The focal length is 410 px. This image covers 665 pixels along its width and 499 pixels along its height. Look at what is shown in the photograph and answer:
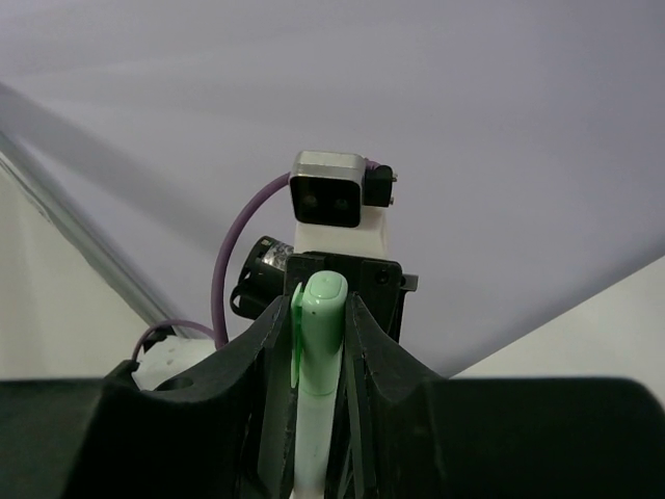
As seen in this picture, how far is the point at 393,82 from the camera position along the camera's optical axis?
1.889 feet

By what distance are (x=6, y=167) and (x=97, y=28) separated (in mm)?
291

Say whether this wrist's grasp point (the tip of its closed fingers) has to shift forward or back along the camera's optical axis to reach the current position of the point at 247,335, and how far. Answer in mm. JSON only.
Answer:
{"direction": "back", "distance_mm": 44}

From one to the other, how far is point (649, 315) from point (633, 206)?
18.2cm

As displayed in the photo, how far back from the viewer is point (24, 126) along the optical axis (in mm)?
666

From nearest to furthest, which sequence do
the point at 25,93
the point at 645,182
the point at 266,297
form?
the point at 266,297 → the point at 645,182 → the point at 25,93

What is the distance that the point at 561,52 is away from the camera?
538mm

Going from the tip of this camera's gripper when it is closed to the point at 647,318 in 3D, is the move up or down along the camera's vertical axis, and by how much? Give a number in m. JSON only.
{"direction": "down", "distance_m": 0.062}

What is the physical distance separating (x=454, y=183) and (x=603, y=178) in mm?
210

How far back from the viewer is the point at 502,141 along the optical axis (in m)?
0.586

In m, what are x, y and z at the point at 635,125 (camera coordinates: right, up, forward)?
(0.413, 0.175, 0.558)

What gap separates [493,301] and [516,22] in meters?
0.410

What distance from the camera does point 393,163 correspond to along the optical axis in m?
0.616

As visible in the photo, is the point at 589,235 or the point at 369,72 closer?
the point at 369,72

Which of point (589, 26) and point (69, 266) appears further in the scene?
point (69, 266)

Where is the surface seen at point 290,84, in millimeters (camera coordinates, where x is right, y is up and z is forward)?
(-63, 240, 585)

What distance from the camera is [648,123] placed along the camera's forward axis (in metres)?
0.555

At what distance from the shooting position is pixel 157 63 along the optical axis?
0.597m

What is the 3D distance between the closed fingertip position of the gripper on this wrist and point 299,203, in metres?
0.112

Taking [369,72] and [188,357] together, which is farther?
[369,72]

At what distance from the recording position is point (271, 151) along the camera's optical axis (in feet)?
2.051

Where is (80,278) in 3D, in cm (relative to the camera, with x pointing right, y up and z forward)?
(-44.8, -4.5, 71.8)

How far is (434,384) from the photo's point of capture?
0.036 metres

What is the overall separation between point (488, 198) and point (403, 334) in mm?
271

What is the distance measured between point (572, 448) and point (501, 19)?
62.9cm

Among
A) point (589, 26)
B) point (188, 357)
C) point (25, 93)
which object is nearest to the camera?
point (188, 357)

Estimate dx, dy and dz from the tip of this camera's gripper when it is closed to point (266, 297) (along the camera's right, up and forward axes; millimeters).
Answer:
(-49, -17, 177)
